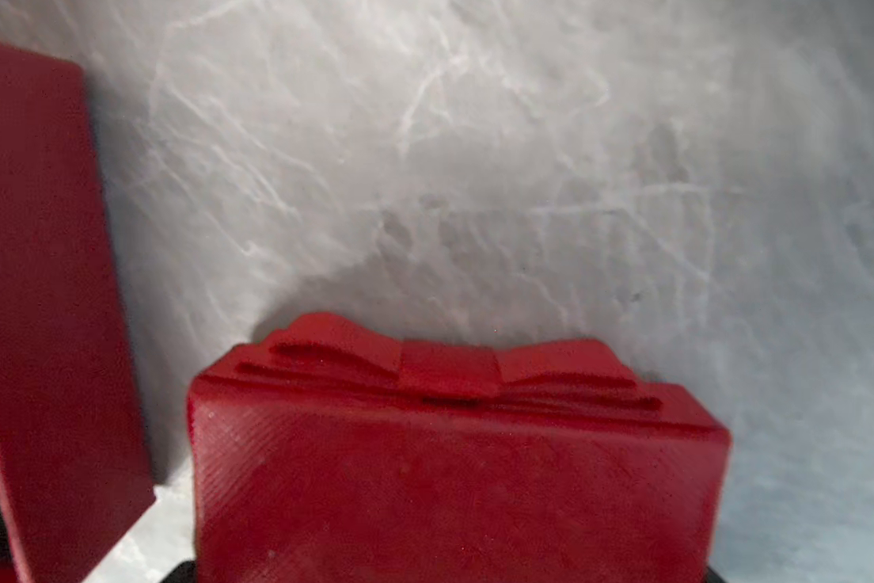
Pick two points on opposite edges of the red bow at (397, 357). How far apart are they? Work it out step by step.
True size ≈ 6.3 cm
Edges: (258, 344), (641, 382)
Size in the image = √((641 - 258)² + (382 - 344)²) = 385 px
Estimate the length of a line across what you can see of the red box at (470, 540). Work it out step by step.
True size ≈ 8.0 cm
Edges: (199, 542), (708, 540)
Size in the image = √((708 - 199)² + (542 - 540)²) = 509 px
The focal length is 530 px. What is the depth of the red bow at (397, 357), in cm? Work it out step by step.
Depth = focal length · true size / size in the image = 530 · 6.3 / 385 = 8.7 cm
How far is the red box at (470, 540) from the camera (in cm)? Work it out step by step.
Depth = focal length · true size / size in the image = 530 · 8.0 / 509 = 8.3 cm
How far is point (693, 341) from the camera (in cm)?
10.2
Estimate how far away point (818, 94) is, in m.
0.09
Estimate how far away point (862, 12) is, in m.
0.09
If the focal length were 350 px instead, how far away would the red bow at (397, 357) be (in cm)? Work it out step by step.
Depth = focal length · true size / size in the image = 350 · 6.3 / 385 = 5.7 cm
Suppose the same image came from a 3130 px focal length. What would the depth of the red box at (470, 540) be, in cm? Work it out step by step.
Depth = focal length · true size / size in the image = 3130 · 8.0 / 509 = 49.2 cm
